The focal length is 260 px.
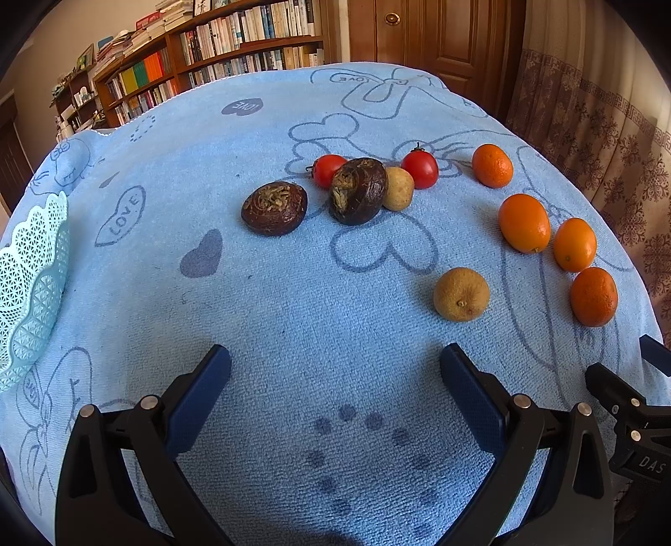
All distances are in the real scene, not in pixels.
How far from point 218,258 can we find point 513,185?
0.25 m

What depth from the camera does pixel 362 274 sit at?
0.13 meters

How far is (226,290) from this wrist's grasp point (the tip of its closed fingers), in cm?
6.3

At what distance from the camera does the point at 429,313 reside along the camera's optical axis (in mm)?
120

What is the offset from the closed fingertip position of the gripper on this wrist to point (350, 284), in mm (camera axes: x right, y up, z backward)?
(9, 30, 0)

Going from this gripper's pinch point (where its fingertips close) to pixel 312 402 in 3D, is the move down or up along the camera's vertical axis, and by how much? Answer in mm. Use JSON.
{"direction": "down", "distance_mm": 18}

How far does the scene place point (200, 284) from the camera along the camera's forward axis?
0.440ft

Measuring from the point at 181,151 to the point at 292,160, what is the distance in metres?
0.15

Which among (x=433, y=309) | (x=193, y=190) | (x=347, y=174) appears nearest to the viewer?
(x=433, y=309)

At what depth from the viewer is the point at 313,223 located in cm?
15.7

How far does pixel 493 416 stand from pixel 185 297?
0.504ft

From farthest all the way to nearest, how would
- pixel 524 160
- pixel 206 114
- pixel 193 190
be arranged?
pixel 206 114, pixel 524 160, pixel 193 190

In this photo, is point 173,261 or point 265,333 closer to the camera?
point 265,333

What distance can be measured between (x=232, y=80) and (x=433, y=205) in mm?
447

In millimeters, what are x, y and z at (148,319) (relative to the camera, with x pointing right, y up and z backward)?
(-108, -26, -121)

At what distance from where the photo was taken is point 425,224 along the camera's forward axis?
0.15 metres

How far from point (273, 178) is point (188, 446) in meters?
0.18

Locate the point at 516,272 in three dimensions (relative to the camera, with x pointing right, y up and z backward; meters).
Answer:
(0.113, 0.001, -0.130)

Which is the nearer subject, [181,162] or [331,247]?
[331,247]

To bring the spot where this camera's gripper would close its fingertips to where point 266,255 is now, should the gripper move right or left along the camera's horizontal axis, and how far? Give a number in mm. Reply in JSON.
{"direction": "left", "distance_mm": 38}

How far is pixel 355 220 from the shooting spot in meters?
0.14

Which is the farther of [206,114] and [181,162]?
[206,114]

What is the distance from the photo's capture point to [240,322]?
0.12 m

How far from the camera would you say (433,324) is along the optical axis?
0.381 feet

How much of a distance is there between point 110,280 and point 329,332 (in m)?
0.17

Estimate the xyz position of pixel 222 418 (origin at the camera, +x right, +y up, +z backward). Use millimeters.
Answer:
(-48, -62, -93)

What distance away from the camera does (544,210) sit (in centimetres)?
12.5
